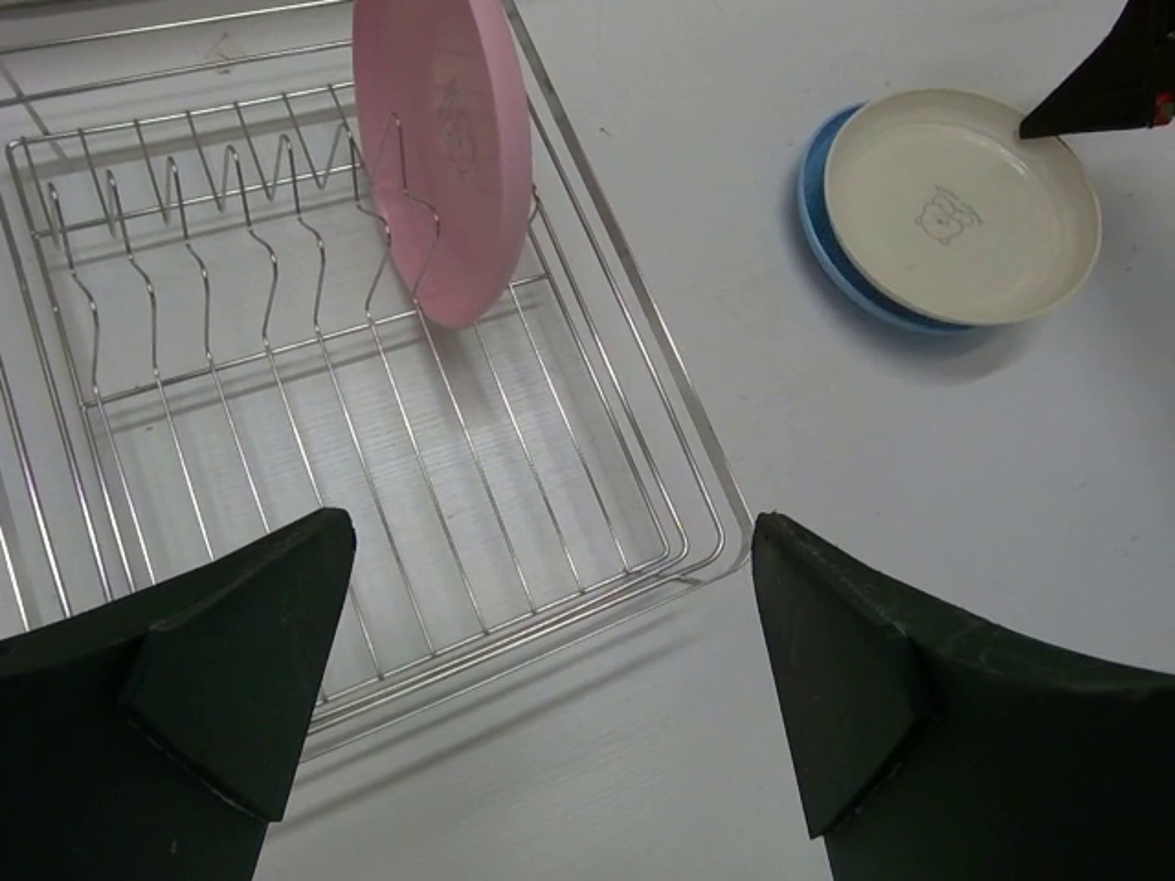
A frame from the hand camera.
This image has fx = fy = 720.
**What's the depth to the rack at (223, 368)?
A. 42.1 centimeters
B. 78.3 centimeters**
A.

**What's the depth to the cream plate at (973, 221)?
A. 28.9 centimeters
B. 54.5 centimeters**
B.

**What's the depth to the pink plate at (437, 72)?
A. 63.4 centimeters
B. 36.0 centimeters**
B.

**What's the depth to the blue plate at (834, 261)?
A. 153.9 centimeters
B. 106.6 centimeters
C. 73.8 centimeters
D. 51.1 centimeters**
D.

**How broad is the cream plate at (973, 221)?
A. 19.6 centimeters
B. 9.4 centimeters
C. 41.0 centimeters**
A.

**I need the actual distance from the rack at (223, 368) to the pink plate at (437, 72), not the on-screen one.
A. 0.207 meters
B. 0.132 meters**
A.

